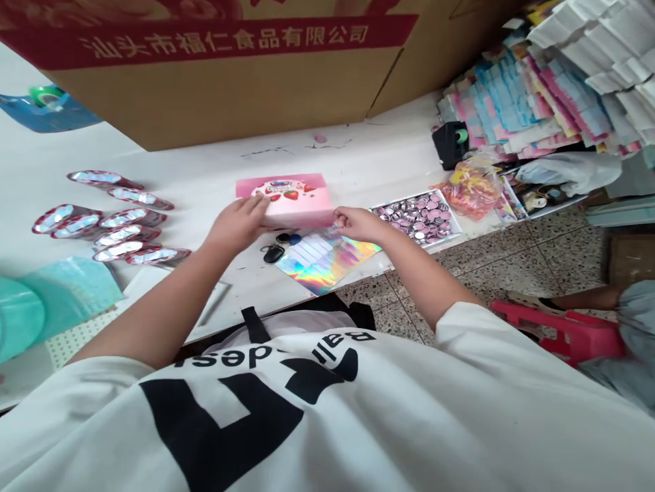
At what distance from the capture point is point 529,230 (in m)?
1.554

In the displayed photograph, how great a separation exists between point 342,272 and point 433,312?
282 millimetres

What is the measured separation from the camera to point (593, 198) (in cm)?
148.8

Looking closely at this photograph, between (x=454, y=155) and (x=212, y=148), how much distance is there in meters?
0.634

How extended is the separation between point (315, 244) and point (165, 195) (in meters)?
0.390

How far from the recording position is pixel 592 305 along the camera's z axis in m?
1.134

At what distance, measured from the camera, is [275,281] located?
53.9 centimetres

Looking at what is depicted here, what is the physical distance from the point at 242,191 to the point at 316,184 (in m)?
0.153

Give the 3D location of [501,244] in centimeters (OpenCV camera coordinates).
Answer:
(124.0, -1.3, 149.0)

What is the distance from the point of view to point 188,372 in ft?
0.597

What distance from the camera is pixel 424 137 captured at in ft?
2.056

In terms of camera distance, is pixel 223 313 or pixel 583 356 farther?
pixel 583 356

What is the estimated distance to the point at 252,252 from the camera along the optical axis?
53.1 centimetres

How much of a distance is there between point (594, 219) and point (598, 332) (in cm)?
129.4

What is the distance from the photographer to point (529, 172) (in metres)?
0.575

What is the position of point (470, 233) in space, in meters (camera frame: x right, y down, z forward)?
(0.437, -0.049, 0.642)

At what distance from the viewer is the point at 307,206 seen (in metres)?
0.412

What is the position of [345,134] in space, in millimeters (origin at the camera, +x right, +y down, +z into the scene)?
(50, -406, 583)

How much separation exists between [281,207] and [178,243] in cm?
29.8

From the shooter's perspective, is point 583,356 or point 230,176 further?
point 583,356
